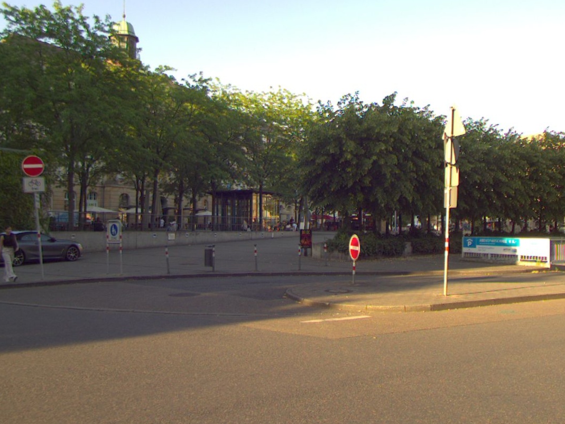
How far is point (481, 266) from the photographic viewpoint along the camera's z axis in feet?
64.2

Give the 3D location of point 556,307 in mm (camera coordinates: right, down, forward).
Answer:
(5408, 1833, 10517)

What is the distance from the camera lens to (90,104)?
27.5 m

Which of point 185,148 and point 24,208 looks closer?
point 24,208

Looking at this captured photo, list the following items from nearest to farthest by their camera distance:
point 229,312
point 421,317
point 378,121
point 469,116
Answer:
1. point 421,317
2. point 229,312
3. point 378,121
4. point 469,116

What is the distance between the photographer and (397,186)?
920 inches

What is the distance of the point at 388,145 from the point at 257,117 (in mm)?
22541

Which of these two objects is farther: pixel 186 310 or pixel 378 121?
pixel 378 121

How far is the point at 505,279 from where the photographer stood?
1545 cm

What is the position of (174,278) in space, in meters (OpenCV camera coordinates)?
(-3.35, 1.97, 15.92)

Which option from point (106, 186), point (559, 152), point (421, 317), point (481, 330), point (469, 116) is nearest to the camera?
point (481, 330)

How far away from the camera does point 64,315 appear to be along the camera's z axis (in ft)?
30.4

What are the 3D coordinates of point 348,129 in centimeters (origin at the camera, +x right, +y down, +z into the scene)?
(283, -341, 2275)

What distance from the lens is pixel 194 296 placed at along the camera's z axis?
39.0ft

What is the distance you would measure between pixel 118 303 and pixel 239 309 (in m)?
2.68

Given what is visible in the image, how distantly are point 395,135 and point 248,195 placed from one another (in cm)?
3615

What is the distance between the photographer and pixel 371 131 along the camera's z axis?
75.6ft

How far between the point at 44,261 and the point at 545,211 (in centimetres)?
2974

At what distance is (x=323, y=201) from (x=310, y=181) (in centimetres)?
147

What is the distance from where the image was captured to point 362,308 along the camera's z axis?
34.1 feet

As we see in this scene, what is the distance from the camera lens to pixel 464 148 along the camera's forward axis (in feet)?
97.7

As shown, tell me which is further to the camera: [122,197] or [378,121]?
[122,197]

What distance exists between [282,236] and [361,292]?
2949 cm
